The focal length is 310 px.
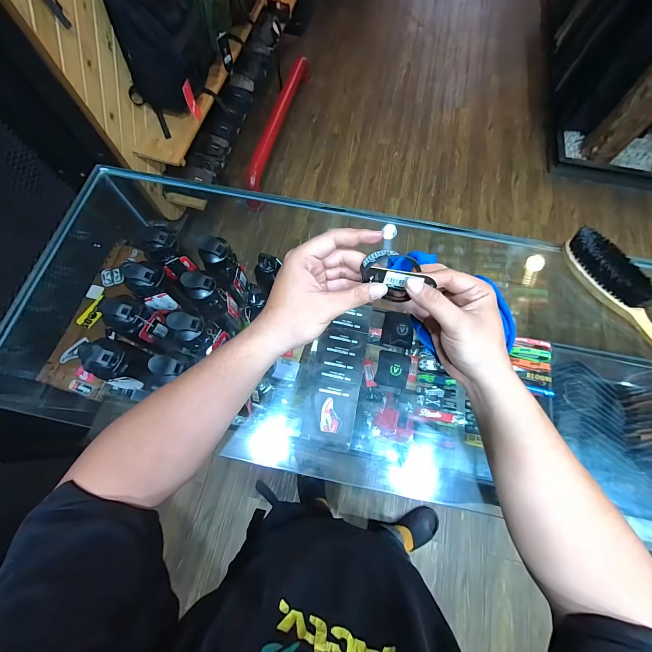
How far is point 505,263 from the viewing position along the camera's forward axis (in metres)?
0.774

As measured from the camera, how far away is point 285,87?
7.357 feet

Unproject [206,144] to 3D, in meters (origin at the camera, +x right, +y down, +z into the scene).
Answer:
(-0.630, -0.961, 1.614)

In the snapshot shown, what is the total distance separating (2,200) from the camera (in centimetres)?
101.6

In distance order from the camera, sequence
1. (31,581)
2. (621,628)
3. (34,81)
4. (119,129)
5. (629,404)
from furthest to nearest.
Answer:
(119,129)
(34,81)
(629,404)
(621,628)
(31,581)

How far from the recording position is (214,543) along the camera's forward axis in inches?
56.23

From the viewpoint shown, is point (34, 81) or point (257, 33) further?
point (257, 33)

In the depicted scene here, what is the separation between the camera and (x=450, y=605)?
135.6 centimetres

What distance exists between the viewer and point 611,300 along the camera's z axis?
438 mm

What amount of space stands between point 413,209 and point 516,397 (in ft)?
6.532

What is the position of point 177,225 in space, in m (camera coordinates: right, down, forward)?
(-0.869, -0.590, 1.787)

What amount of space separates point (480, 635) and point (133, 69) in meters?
2.716

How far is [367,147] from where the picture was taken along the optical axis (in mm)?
2271

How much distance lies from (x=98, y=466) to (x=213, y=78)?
183.6cm

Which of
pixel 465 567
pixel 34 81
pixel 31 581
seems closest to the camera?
pixel 31 581

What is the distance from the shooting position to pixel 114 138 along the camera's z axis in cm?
125.1

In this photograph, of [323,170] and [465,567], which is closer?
[465,567]

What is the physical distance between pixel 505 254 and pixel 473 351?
0.586 metres

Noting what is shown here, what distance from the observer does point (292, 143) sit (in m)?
2.249

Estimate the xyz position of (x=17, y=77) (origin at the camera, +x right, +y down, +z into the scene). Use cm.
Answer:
(-93.0, -74.9, 92.1)

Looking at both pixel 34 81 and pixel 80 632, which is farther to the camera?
pixel 34 81

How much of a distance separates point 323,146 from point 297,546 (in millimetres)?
2455

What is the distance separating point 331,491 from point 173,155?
67.17 inches
